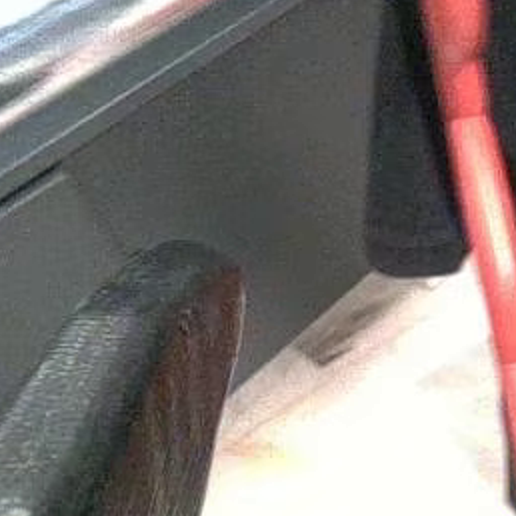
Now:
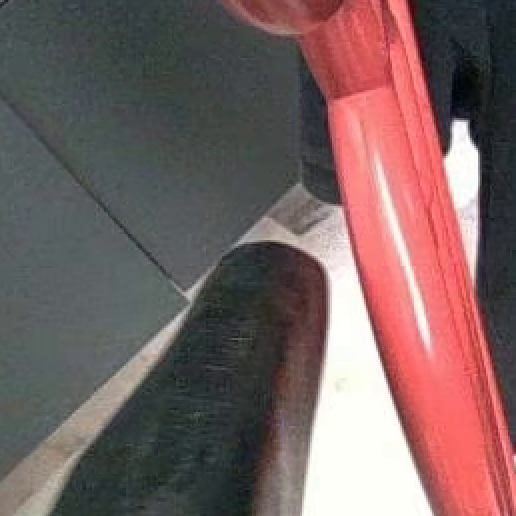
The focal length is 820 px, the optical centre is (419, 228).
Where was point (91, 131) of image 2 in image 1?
[162, 243]
